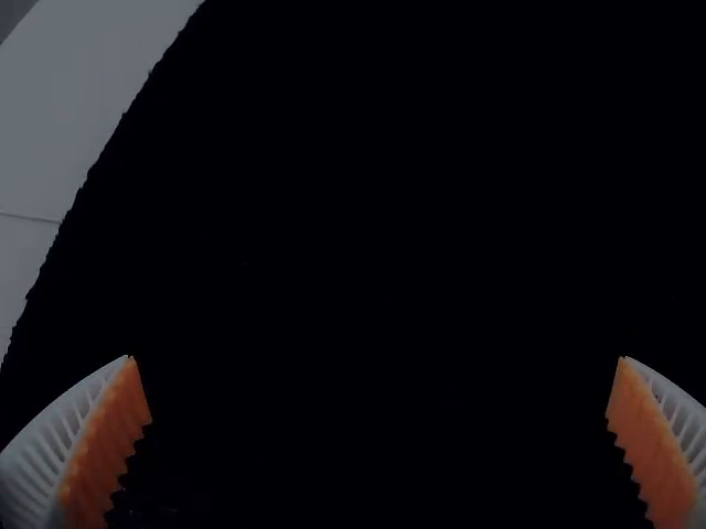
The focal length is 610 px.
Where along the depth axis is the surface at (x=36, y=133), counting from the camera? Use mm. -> 305 mm
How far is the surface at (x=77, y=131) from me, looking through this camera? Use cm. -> 30.3 cm
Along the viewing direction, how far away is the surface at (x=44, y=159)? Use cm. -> 29.3 cm
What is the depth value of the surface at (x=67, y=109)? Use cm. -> 31.4 cm
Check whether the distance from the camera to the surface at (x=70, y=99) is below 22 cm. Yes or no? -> No
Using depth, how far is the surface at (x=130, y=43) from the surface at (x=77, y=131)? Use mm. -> 85 mm
